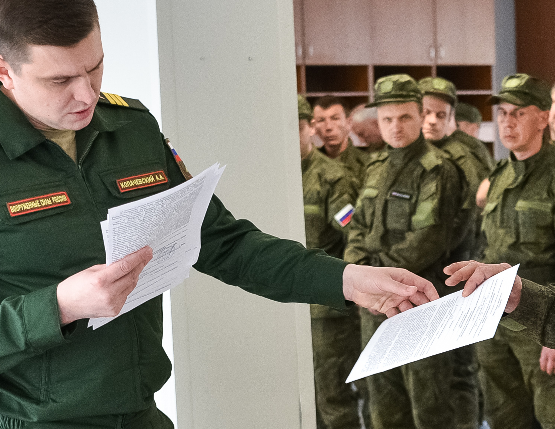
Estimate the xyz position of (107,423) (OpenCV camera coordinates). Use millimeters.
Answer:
(-295, 365, 2287)

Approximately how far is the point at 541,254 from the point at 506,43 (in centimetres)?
714

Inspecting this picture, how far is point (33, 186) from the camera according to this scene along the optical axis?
7.38 ft

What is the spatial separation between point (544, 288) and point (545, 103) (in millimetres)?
2570

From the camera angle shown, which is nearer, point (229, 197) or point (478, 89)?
point (229, 197)

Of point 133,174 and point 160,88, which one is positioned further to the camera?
point 160,88

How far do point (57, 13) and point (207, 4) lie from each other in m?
1.17

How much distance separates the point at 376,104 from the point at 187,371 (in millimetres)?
2366

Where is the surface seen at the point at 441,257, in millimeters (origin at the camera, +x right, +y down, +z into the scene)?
(655, 172, 5162)

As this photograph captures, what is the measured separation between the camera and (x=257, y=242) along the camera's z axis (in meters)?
2.62

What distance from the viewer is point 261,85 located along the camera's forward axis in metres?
3.39

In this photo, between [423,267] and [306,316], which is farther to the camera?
[423,267]

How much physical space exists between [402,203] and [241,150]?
193cm

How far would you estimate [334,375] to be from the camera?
5.70 meters

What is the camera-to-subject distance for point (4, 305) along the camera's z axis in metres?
2.08

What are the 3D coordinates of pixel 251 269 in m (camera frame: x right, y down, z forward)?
(-0.05, 0.11, 2.61)

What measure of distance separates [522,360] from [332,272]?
2.23 metres

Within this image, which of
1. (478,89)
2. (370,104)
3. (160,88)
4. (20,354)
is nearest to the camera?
(20,354)

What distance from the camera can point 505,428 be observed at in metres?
4.76

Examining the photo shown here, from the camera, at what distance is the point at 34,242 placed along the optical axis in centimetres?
223

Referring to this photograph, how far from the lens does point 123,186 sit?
2362mm

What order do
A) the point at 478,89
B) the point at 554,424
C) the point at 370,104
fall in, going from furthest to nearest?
the point at 478,89, the point at 370,104, the point at 554,424

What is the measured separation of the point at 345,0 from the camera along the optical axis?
10.1 meters
